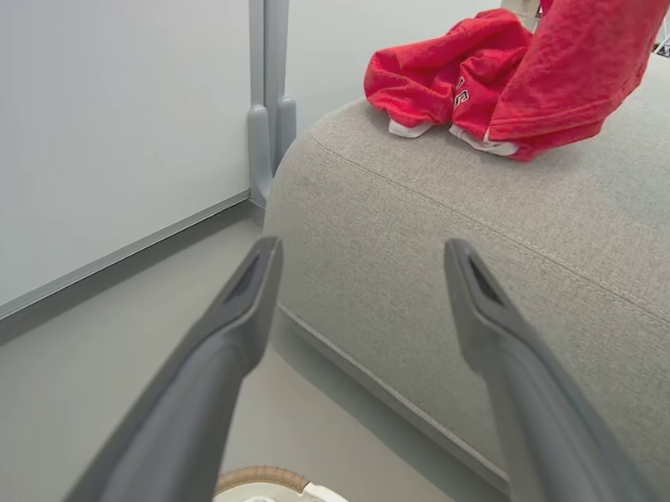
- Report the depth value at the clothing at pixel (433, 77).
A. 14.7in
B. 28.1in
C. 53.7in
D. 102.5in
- A
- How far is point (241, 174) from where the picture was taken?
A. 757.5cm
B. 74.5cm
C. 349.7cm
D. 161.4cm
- B
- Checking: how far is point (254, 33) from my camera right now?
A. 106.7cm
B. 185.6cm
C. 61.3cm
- C
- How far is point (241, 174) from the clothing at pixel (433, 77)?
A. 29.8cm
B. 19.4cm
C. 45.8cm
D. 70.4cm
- C
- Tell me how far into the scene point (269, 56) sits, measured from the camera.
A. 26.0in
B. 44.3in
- A
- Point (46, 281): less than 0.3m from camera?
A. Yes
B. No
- B
